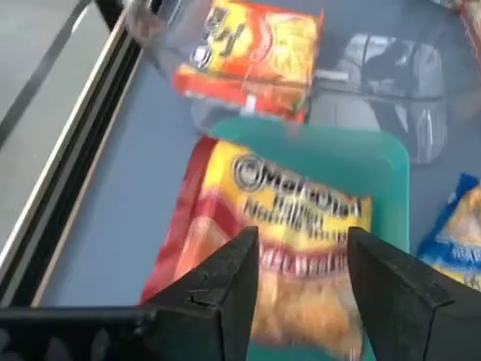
[request] Rotate this image 180 degrees: would the red ramen packet at (242,192) then appear higher than the red-and-yellow noodle packet at (248,69)?
[reply] Yes.
[request] Compared with the red ramen packet at (242,192), does the red-and-yellow noodle packet at (248,69) have more room between it and the photo's top edge?
[reply] No.
